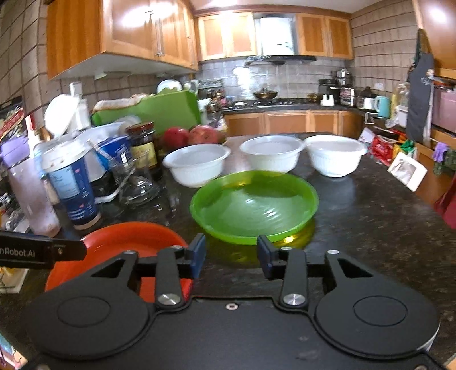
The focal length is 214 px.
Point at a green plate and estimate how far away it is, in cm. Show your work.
Position in the image: (253, 205)
Edges: (192, 216), (318, 198)
Apparent size = √((318 - 192)² + (216 - 198)²) = 127 px
True size ≈ 18.3 cm
Distance from the camera = focal length × true size / apparent size = 214 × 18.3 / 127 = 30.8 cm
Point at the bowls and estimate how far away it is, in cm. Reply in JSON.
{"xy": [197, 165], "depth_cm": 35.7}
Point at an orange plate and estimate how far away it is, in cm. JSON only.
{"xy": [125, 242], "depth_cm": 26.7}
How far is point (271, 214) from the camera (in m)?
0.308
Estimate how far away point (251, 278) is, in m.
0.211
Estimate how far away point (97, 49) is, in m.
0.560
